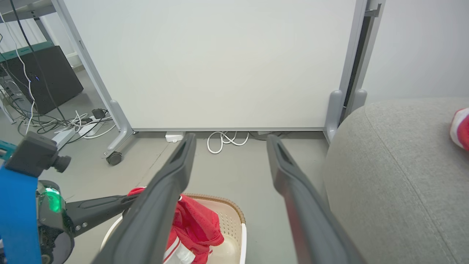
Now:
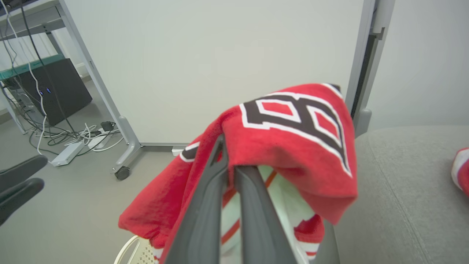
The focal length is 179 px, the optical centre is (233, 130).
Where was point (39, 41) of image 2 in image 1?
[27, 27]
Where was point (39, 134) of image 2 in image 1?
[28, 123]
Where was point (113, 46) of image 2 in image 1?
[103, 24]
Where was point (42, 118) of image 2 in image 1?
[30, 106]
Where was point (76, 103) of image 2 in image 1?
[67, 92]
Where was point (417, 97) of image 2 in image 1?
[412, 78]
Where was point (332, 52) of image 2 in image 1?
[328, 29]
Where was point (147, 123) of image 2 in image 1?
[139, 107]
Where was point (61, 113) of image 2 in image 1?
[51, 101]
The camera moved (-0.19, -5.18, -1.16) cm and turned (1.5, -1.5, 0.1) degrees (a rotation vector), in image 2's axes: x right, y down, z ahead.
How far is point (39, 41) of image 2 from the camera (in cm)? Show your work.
In image 1: (27, 27)
Lens distortion: too large to triangulate
Depth ≈ 156.2 cm
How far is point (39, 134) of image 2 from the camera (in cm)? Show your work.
In image 1: (28, 123)
Lens distortion: too large to triangulate
Depth ≈ 139.2 cm
